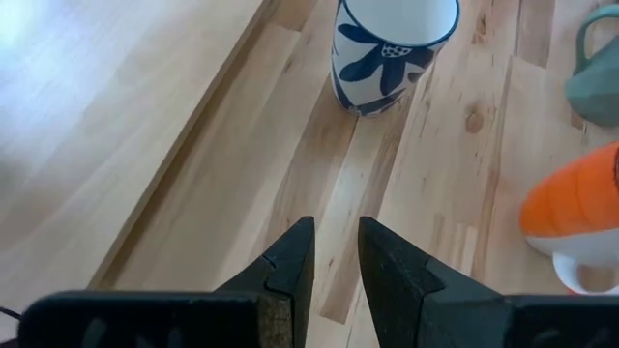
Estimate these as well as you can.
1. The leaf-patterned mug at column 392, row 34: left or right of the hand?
right
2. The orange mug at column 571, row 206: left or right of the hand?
right
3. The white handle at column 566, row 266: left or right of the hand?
right
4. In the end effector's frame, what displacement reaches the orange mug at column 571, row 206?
Right by 169 millimetres, down by 37 millimetres, forward by 99 millimetres.
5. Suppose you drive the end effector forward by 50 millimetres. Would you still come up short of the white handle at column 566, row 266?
Yep.
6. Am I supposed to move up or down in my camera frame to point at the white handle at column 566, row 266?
down
